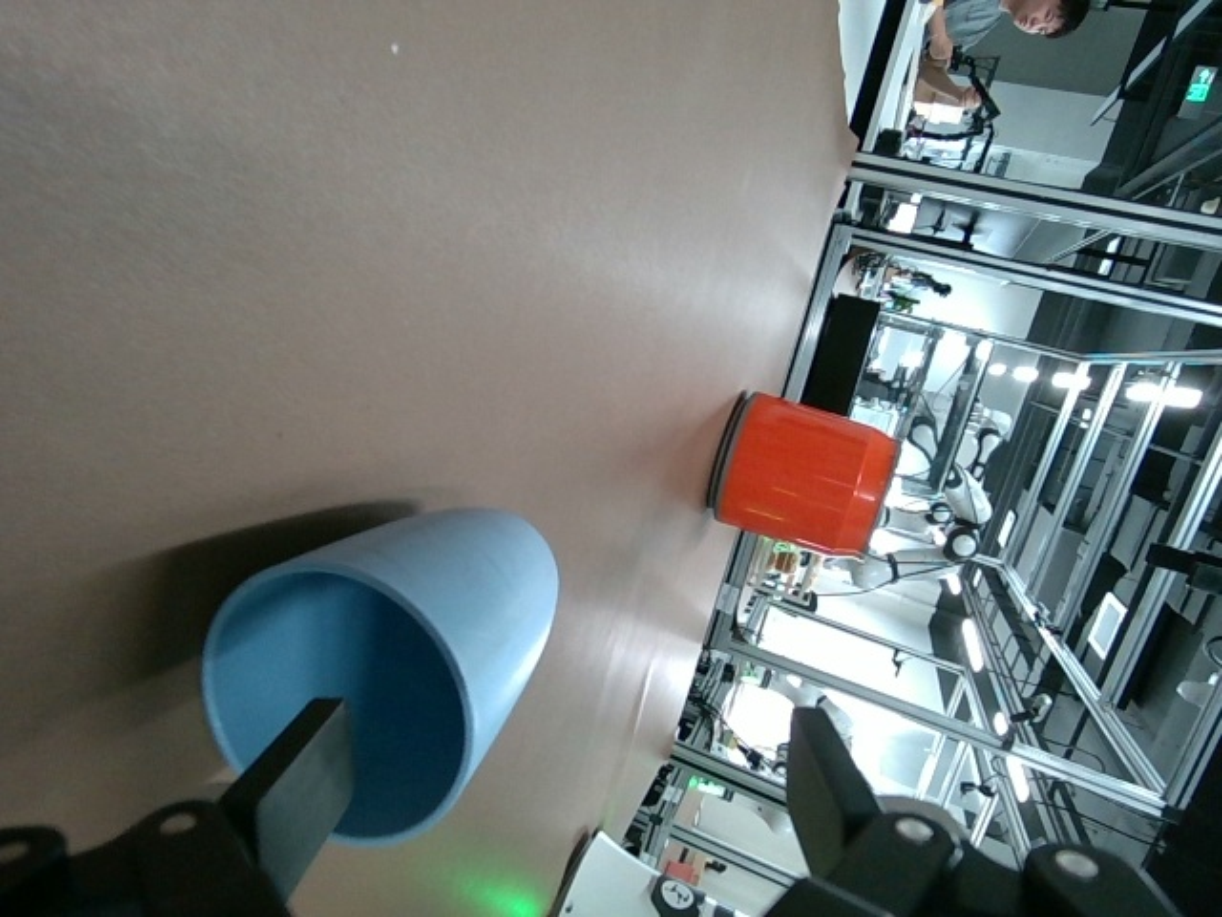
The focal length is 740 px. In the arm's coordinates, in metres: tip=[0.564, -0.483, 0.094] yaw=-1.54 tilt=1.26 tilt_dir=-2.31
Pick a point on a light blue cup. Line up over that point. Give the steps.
Light blue cup: at (455, 616)
Where the gripper would land: (241, 606)
Offset right in the picture ~ 0.021 m
Offset up in the picture ~ -0.004 m
Picture right, in the arm's axes = (cos(yaw), sin(yaw)) = (cos(-1.54), sin(-1.54)) = (0.031, -1.000)
Picture up, in the arm's axes = (-sin(yaw), cos(yaw)) = (1.000, 0.031)
Move = offset right * picture right + offset up * picture up = 0.021 * (0.031, -1.000) + (-0.004) * (1.000, 0.031) = (-0.003, -0.021) m
Target = tip + move = (0.564, -0.483) + (-0.003, -0.021) = (0.561, -0.504) m
Distance to move = sqrt((-0.003)**2 + (-0.021)**2) = 0.021 m
Lined up to begin with (within 0.02 m)? 0.021 >= 0.02, so no
